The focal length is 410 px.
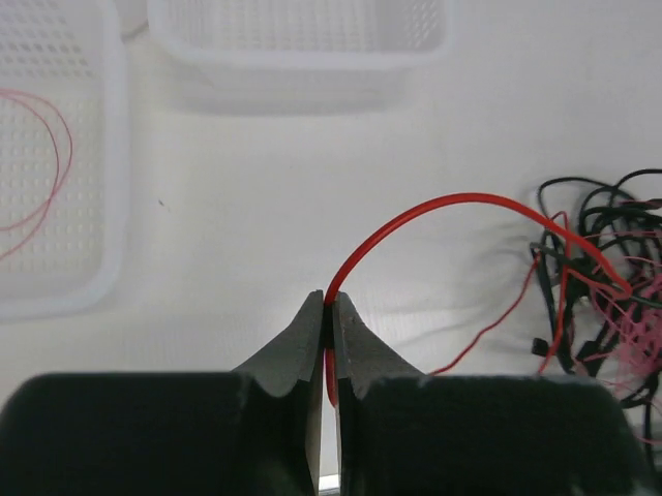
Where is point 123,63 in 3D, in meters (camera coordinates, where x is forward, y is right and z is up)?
(0.312, -0.163, 0.149)

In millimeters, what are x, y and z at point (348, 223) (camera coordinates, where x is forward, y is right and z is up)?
(423, 15, 32)

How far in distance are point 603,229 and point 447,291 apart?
206 mm

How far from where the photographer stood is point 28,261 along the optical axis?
36.5cm

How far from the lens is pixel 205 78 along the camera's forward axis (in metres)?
0.424

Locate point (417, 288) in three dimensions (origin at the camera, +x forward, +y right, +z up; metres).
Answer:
(0.421, 0.087, -0.036)

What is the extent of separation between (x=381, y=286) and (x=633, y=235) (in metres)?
0.305

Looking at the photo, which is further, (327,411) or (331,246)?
(331,246)

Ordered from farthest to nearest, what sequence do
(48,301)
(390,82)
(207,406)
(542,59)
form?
1. (542,59)
2. (390,82)
3. (48,301)
4. (207,406)

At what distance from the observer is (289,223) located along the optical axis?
1.356 feet

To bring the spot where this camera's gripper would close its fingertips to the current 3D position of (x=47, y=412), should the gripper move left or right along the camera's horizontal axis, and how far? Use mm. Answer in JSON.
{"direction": "left", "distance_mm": 21}

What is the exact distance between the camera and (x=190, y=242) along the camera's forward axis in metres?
0.395

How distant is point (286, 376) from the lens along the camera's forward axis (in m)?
0.075

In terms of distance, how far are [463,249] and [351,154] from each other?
0.522 feet

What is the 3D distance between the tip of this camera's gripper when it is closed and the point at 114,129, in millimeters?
247

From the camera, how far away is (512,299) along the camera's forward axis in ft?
1.426

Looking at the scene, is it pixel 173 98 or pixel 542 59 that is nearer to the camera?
pixel 173 98

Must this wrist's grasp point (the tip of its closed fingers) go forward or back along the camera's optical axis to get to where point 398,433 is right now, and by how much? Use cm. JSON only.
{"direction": "back", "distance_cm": 11.7}

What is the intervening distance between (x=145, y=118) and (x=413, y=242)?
0.304 m

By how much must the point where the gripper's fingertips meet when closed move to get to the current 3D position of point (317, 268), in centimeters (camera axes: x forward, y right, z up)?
(26.0, -1.5, 0.3)

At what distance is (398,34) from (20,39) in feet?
1.171

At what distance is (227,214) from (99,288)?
0.153 metres

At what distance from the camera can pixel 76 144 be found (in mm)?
391

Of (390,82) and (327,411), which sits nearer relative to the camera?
(327,411)

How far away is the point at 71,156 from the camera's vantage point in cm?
38.4

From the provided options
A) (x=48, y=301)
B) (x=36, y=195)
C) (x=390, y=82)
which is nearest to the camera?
(x=48, y=301)

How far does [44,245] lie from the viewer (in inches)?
14.56
